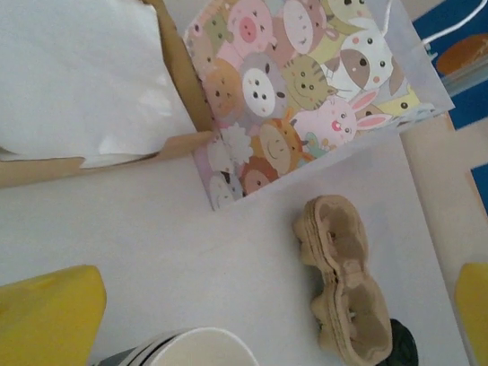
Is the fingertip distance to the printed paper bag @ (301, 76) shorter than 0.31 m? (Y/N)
Y

